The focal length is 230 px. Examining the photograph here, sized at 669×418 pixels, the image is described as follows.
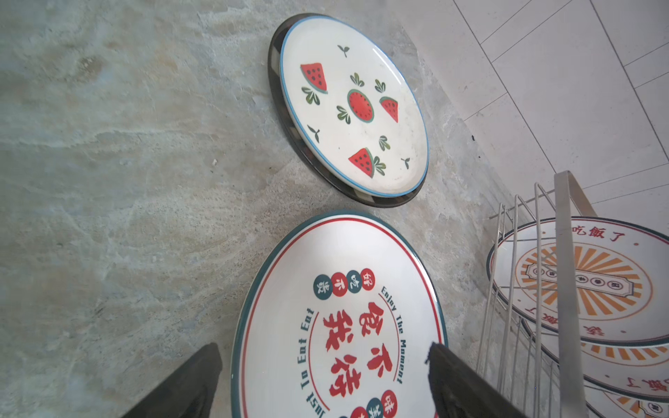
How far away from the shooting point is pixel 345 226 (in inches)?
7.85

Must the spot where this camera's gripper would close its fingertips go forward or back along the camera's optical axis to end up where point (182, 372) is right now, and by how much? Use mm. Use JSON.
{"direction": "back", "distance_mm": 20}

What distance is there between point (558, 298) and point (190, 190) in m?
0.34

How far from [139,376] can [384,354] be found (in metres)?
0.17

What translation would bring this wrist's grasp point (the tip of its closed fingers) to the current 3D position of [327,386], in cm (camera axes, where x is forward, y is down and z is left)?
(7.4, 6.0, -0.4)

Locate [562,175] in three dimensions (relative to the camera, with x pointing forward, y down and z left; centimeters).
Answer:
(32.4, -6.1, -33.3)

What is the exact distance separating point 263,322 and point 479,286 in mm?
337

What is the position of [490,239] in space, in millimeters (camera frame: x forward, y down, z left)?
(400, 27, -287)

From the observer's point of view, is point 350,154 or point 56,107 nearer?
point 56,107

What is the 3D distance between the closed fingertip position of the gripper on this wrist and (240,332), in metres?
0.06

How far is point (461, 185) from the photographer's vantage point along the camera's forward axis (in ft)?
1.30

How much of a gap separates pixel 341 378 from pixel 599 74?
57.2 centimetres

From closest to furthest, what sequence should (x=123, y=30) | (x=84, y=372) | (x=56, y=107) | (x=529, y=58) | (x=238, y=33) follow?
(x=84, y=372)
(x=56, y=107)
(x=123, y=30)
(x=238, y=33)
(x=529, y=58)

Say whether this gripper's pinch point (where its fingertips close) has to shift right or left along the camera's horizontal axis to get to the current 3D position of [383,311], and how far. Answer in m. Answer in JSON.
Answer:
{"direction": "right", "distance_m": 0.057}

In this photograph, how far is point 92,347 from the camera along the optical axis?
0.13 metres

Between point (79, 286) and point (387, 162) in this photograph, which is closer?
point (79, 286)

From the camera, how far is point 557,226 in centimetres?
27.4

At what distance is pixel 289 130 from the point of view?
0.20 metres

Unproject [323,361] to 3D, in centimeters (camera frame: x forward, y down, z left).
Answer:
(17.1, 9.5, 0.0)

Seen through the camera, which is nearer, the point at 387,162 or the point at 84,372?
the point at 84,372

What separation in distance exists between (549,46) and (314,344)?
0.56 m

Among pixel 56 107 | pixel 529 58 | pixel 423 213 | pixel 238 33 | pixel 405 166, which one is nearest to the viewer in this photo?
pixel 56 107

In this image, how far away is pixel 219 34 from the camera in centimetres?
22.1

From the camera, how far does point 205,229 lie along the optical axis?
172 millimetres

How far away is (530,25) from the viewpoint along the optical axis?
0.38 metres

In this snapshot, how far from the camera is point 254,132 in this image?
213 mm

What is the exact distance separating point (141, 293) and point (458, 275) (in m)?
0.35
